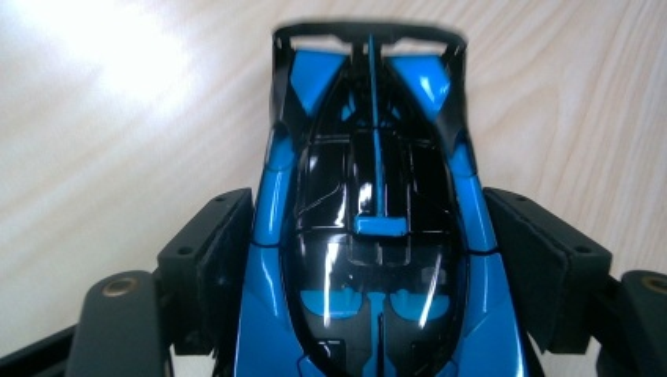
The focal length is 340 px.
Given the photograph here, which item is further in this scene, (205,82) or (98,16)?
(98,16)

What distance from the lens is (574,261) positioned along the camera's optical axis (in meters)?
0.061

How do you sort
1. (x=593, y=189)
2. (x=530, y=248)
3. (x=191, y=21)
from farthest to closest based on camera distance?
(x=191, y=21) → (x=593, y=189) → (x=530, y=248)

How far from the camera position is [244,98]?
0.145 m

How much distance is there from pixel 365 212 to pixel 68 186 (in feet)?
0.373

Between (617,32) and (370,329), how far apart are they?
197 mm

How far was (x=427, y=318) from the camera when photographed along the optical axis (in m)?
0.073

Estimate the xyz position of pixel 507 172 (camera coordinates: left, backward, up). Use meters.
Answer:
(-0.066, -0.129, 0.006)

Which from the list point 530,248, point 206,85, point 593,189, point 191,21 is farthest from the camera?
point 191,21

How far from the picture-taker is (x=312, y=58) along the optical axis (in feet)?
0.310

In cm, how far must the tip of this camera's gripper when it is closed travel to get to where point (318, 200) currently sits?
3.5

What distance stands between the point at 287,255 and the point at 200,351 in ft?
0.083

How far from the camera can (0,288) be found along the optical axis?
0.350ft

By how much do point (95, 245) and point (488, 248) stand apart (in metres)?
0.121

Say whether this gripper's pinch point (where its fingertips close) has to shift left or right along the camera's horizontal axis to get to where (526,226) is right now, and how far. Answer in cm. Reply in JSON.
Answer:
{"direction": "right", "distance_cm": 3.1}

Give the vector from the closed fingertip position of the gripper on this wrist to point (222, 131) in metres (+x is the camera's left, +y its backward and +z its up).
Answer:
(0.054, -0.023, 0.031)

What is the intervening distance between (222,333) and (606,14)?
22.8 cm

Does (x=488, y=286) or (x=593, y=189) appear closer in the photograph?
(x=488, y=286)

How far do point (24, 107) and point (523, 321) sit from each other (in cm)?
19.3

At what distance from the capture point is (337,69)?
0.302 feet

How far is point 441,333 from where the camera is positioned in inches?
2.83

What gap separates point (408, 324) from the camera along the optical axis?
72 millimetres

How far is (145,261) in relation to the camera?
11.1 centimetres

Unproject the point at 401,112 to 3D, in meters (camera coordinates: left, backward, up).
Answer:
(-0.018, -0.089, 0.020)

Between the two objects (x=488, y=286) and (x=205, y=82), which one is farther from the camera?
(x=205, y=82)

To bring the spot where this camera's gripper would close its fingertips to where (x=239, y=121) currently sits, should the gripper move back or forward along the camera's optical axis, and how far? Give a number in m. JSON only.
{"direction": "forward", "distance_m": 0.025}

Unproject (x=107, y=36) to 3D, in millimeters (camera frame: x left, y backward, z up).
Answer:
(109, -162, 73)
